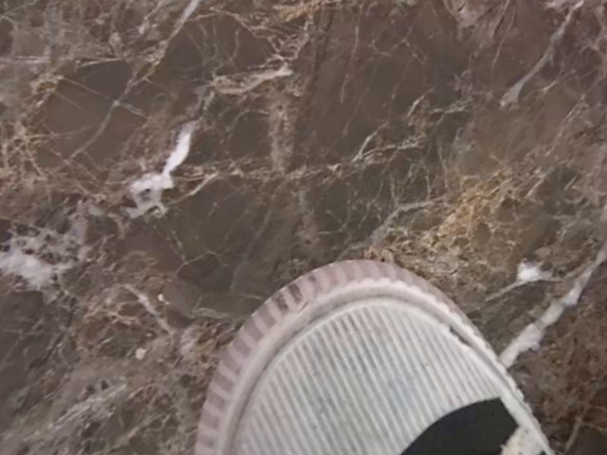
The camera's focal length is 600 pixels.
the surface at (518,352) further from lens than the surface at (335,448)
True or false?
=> true
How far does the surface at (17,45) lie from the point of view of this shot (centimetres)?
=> about 20.7 cm
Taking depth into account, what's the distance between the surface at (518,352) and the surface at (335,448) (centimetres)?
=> about 7.3 cm
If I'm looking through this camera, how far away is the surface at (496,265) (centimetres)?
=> about 18.5 cm
